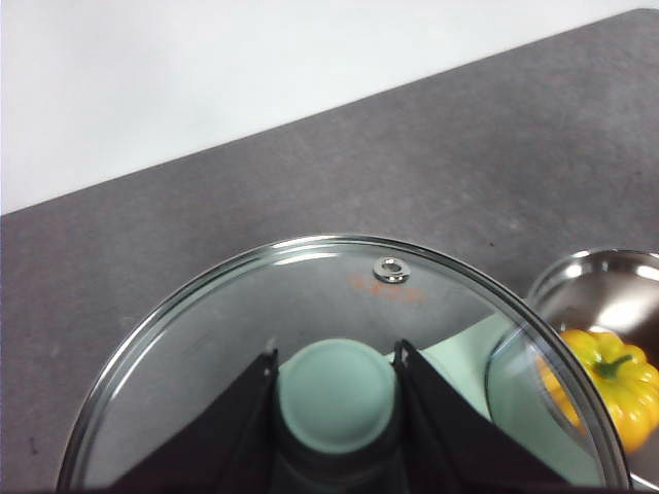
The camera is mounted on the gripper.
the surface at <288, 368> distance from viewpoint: 0.103m.
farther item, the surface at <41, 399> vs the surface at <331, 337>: The surface at <41, 399>.
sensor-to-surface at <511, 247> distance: 0.497m.
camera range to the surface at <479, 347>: 0.157m.
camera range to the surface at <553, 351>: 0.153m.
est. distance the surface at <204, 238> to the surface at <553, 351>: 0.416m.
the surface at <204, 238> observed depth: 0.507m.
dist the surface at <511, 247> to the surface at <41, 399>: 0.466m.
